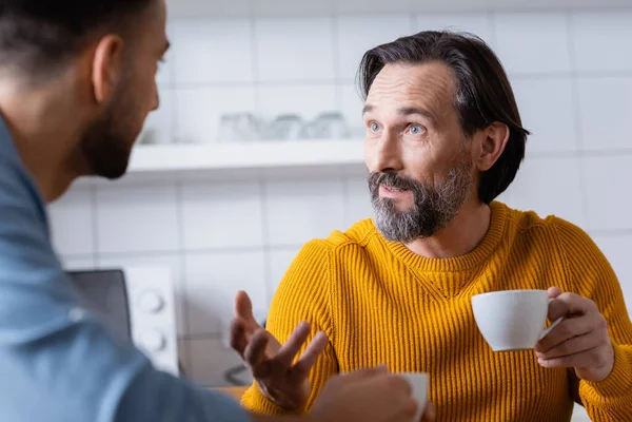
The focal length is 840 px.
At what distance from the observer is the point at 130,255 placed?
104 inches

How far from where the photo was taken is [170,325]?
2.40 m

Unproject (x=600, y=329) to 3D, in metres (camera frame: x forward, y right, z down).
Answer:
(1.19, 0.40, 0.17)

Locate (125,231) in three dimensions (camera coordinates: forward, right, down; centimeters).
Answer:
(265, -60, 6)

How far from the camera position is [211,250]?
266cm

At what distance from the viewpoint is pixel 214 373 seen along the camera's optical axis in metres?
2.63

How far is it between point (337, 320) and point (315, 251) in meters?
0.14

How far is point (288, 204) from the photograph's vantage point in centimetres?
270

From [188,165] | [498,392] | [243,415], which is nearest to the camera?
[243,415]

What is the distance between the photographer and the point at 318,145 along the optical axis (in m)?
2.49

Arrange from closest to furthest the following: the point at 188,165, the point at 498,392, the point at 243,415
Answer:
1. the point at 243,415
2. the point at 498,392
3. the point at 188,165

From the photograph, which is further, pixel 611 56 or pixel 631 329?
pixel 611 56

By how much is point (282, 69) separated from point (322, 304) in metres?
1.46

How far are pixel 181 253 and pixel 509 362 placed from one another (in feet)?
4.82

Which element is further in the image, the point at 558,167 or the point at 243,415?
the point at 558,167

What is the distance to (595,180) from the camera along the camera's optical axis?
2.81 meters

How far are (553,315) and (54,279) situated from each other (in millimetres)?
783

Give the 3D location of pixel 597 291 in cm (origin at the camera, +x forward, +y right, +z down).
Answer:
(149, 50, 14)

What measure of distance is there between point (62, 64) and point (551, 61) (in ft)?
7.96

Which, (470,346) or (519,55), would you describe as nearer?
(470,346)

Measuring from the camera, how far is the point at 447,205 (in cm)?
149

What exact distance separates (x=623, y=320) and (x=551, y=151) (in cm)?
141

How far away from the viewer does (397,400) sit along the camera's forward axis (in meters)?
0.67
